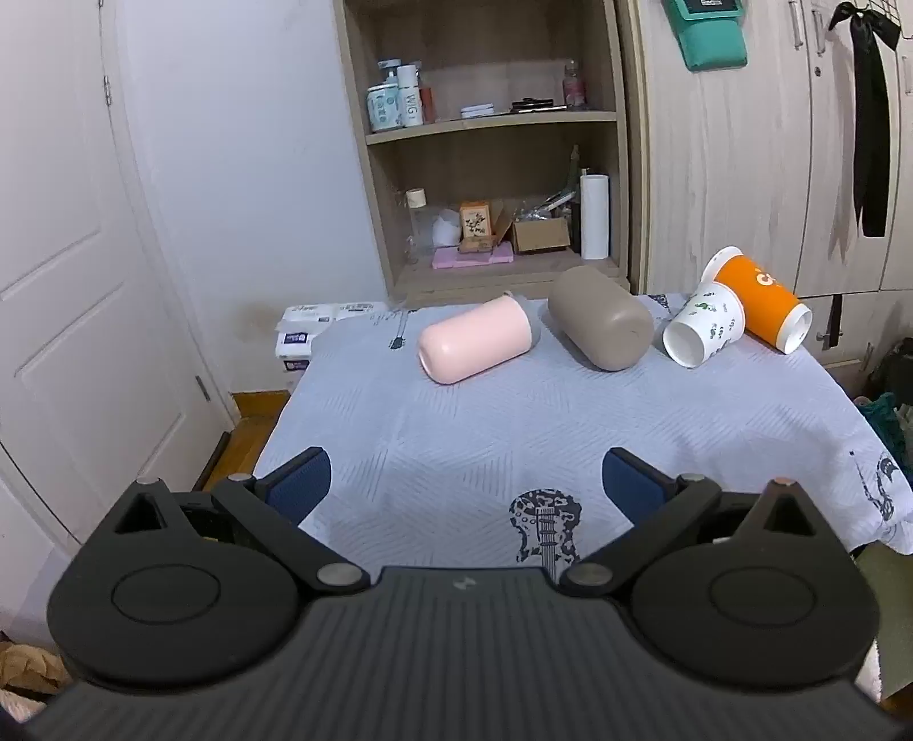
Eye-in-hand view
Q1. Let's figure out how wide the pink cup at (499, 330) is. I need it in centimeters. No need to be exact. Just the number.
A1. 6

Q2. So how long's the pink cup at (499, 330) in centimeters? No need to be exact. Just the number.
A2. 12

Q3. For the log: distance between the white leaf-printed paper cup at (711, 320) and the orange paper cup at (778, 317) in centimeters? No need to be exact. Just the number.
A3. 10

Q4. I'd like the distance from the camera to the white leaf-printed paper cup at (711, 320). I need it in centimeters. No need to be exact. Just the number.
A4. 37

